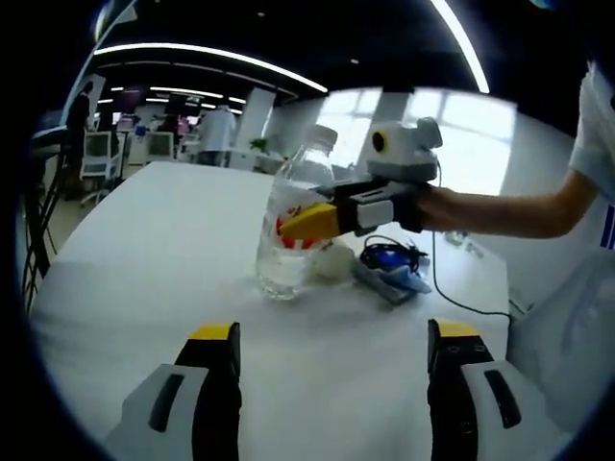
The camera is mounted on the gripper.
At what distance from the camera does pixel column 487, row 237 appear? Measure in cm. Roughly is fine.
188 cm

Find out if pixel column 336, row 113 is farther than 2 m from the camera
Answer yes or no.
Yes

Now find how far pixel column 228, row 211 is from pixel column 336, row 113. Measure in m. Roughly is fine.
4.29 m

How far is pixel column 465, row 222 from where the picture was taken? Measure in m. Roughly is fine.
0.20 m

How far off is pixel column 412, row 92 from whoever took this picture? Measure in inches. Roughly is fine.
100 in

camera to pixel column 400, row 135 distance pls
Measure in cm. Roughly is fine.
18 cm

